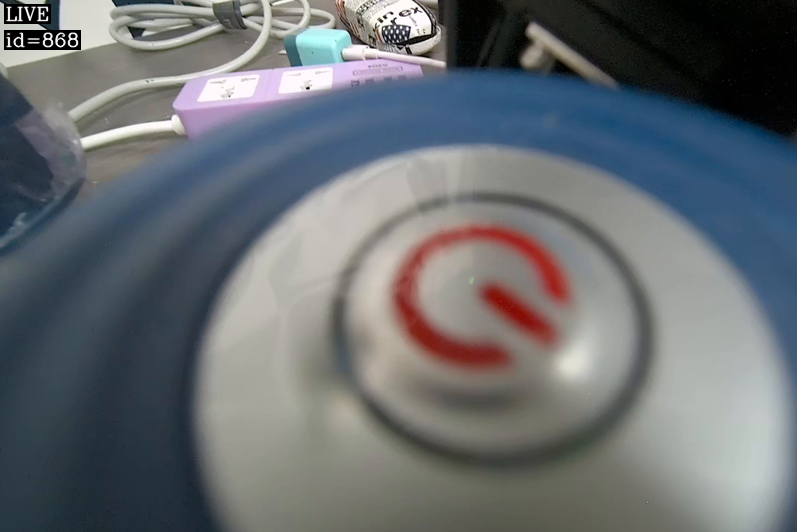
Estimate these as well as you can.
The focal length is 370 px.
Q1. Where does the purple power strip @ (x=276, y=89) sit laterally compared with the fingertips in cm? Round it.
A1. left 11 centimetres

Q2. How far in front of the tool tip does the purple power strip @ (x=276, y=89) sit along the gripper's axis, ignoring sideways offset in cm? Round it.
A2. 20 centimetres

